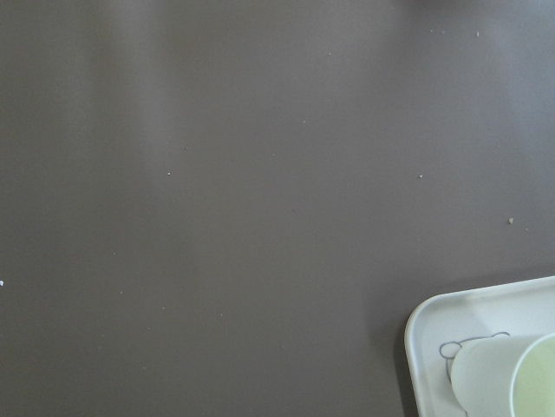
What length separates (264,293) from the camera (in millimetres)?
298

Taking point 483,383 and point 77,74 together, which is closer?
point 483,383

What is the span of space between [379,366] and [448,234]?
11.8cm

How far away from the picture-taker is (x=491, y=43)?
0.372 meters

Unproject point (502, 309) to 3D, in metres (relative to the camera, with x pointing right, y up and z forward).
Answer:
(0.175, -0.077, 0.313)

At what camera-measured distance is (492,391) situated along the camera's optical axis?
0.235 m

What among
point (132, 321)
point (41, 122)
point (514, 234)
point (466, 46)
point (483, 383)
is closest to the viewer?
point (483, 383)

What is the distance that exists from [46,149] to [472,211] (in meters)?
0.338

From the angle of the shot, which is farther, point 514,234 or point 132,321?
point 514,234

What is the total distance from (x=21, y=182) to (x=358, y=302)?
26.5 centimetres

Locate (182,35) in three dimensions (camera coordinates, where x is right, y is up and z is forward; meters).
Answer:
(-0.080, 0.147, 0.338)

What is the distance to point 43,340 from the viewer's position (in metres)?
0.274

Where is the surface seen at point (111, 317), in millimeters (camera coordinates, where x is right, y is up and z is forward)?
(-116, -75, 282)

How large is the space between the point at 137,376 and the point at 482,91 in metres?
0.364

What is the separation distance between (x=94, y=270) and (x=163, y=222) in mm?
58

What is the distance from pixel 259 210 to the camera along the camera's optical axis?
0.311 meters

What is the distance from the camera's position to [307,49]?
13.71 inches

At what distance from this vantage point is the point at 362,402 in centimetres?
28.8

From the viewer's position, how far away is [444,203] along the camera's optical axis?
0.330m

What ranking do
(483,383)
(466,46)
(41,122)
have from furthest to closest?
(466,46) → (41,122) → (483,383)

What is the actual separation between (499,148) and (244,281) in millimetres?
246

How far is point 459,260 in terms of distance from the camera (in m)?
0.320

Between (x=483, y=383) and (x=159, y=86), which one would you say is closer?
(x=483, y=383)
